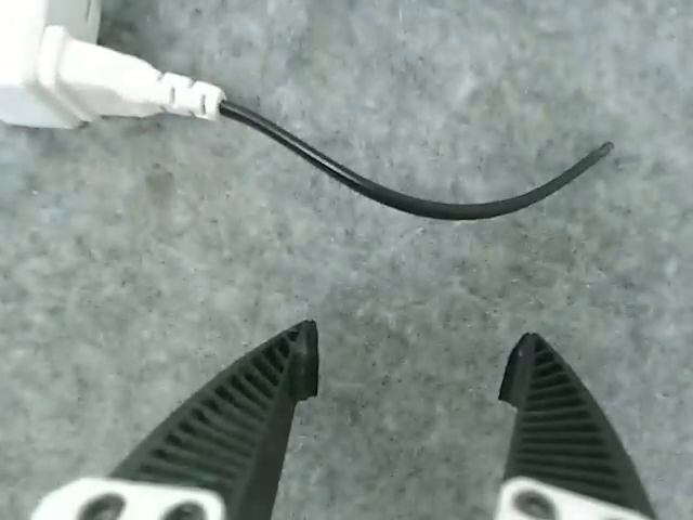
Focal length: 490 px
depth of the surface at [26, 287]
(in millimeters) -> 132 millimeters
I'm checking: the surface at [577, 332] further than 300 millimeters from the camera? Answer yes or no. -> no
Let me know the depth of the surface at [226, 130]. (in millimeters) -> 140 millimeters
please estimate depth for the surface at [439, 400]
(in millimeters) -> 139 millimeters
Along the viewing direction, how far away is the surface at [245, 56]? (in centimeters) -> 14.3 centimeters
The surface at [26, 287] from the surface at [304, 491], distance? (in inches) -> 3.7 inches
